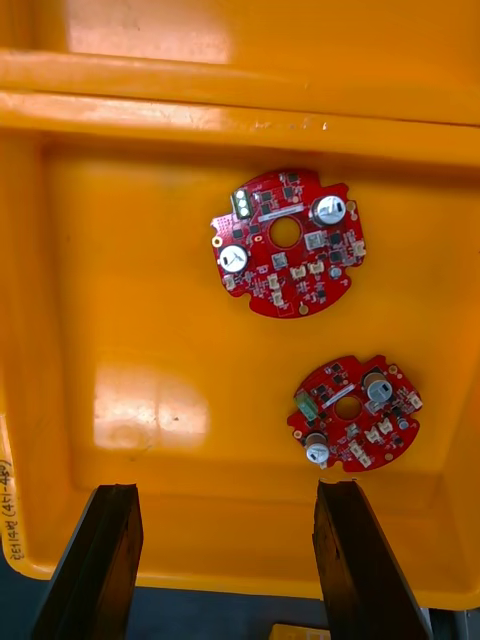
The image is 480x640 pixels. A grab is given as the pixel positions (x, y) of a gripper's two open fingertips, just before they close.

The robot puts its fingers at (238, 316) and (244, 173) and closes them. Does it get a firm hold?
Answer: Yes

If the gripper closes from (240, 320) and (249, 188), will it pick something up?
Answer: Yes

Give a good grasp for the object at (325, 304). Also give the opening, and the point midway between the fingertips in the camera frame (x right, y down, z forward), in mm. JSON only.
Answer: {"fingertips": [[203, 243], [341, 187]], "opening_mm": 90, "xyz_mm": [24, -58, 240]}

